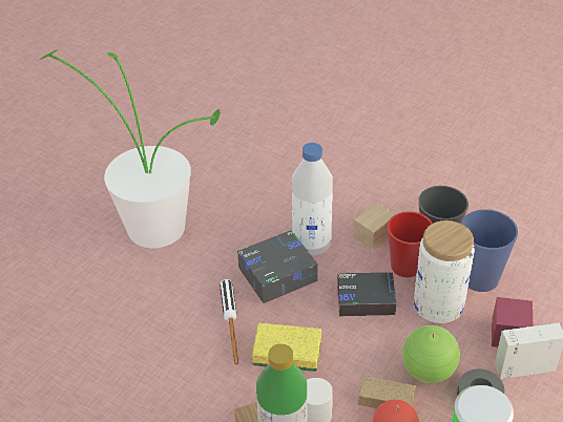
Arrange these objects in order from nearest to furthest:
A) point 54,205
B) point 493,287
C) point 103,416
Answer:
1. point 103,416
2. point 493,287
3. point 54,205

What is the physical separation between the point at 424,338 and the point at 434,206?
0.31 metres

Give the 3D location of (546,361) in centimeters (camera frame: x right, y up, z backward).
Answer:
(37.7, -21.5, -130.6)

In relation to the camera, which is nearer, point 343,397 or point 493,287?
point 343,397

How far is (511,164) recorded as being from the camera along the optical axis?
1.66 metres

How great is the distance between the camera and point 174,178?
146.4 cm

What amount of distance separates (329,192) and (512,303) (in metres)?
0.32

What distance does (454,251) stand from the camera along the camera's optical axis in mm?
1297

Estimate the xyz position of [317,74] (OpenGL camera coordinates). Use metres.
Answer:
(0.073, 0.276, -1.871)

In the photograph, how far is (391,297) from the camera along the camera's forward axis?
1.40 m

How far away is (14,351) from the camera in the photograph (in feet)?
4.52

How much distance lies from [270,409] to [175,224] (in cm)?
45.1

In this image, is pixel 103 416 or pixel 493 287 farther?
pixel 493 287

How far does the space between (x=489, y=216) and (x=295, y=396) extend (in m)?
0.47

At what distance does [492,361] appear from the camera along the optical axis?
4.405ft

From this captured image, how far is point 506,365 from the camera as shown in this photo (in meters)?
1.30

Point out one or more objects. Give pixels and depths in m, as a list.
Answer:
- cup [489, 235]: 1.442 m
- screwdriver [229, 311]: 1.399 m
- cylinder [318, 402]: 1.232 m

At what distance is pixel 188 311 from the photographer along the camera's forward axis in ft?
4.68
